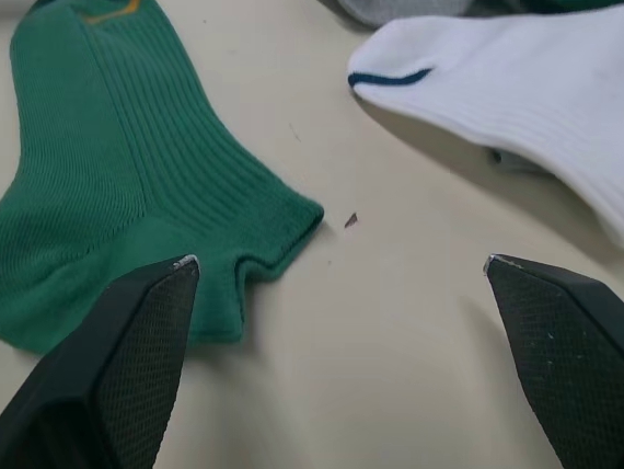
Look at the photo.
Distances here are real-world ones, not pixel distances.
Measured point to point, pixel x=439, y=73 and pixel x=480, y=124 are 5.0 cm apart.
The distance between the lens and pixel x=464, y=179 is 17.0 cm.
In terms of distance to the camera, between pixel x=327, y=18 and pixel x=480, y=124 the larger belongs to pixel x=327, y=18.
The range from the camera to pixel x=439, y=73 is 18.7 cm.
